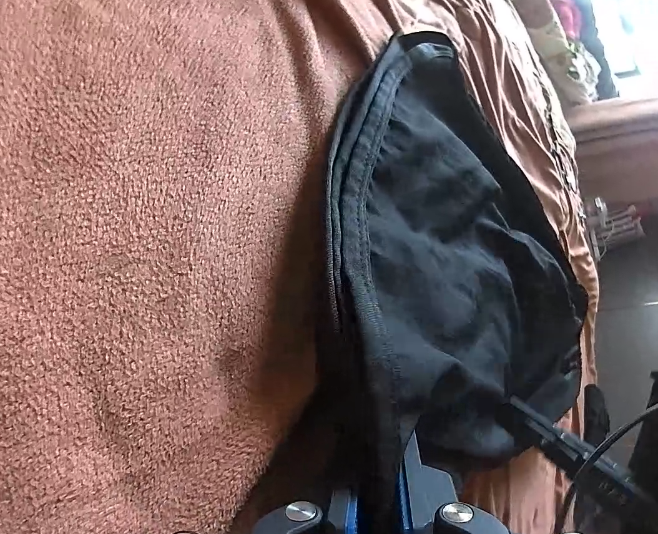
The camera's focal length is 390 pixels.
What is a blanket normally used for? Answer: It is normally used to keep people warm, often on a bed.
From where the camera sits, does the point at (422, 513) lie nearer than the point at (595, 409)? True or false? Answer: True
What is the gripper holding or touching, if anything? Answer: A piece of black cloth
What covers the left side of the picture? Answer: It is a fuzzy, reddish-brown blanket or similar soft fabric.
